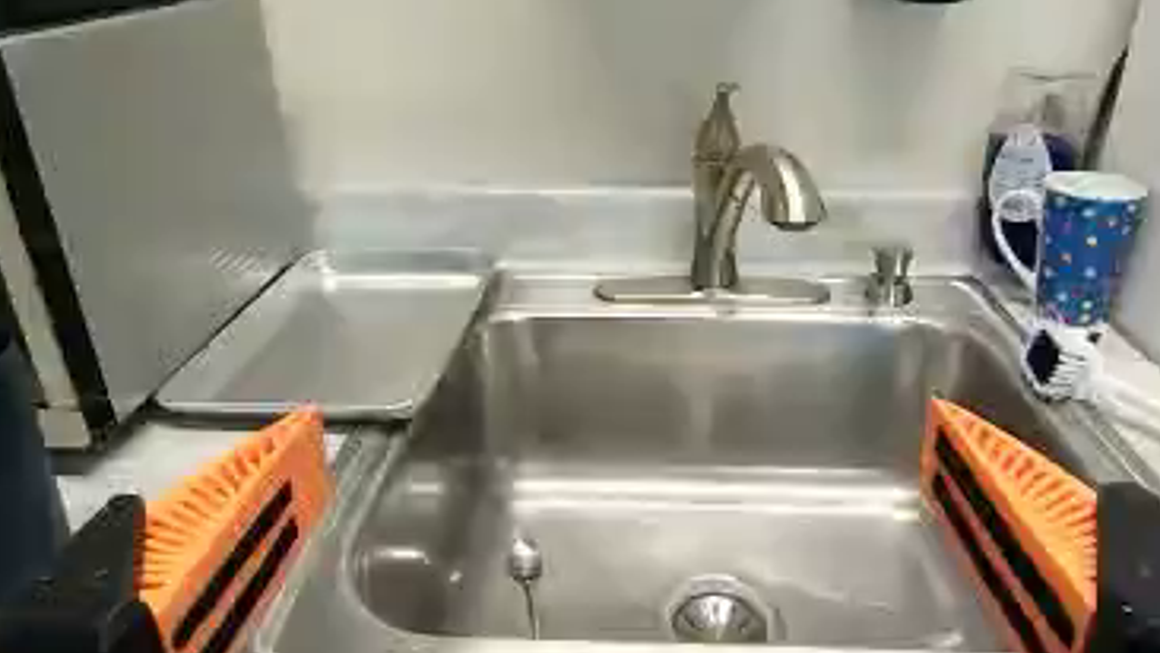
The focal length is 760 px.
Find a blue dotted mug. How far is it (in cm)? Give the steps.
Position in the image: (1091, 213)
Edge pixels: (1037, 304), (1081, 171)
Size in the image = sqrt((1081 - 1037)^2 + (304 - 171)^2) = 140 px
True size ≈ 13.9 cm
Distance from the camera = focal length * true size / size in the image = 760 * 13.9 / 140 = 75.5 cm
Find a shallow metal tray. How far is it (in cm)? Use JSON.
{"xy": [353, 334], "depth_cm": 76.2}
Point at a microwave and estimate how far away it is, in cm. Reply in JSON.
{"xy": [77, 188], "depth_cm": 53.3}
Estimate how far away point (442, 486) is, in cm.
67.4
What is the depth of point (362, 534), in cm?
53.3
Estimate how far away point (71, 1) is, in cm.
56.2
